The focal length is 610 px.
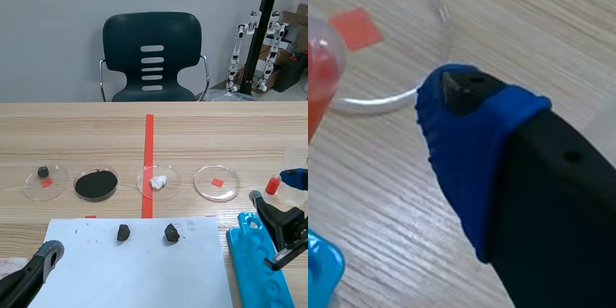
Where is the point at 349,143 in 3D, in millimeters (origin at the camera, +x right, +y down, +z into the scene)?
(-48, -4, 257)

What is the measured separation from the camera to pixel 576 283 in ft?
0.324

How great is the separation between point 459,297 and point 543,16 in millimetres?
155

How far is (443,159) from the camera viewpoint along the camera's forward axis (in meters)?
0.132

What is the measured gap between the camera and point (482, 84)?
4.79 inches

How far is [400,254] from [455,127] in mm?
131

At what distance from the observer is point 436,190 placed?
26.3cm

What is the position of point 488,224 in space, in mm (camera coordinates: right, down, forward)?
(5, 13, 124)

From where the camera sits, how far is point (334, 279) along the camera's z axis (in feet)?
0.533

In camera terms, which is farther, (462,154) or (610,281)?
(462,154)

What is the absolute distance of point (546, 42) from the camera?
31.7 centimetres

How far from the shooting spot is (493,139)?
11.2 cm

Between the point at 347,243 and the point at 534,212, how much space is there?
14.7 cm

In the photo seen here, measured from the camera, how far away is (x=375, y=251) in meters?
0.243

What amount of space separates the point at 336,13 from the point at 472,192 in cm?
18.4

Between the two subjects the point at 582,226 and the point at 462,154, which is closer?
the point at 582,226

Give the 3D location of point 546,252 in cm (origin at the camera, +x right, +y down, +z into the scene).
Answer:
(1.3, 1.6, 10.5)

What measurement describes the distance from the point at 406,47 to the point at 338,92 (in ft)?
0.142

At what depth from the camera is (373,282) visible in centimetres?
23.9

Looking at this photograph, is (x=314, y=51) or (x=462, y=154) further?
(x=462, y=154)

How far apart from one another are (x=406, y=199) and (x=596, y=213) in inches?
6.71
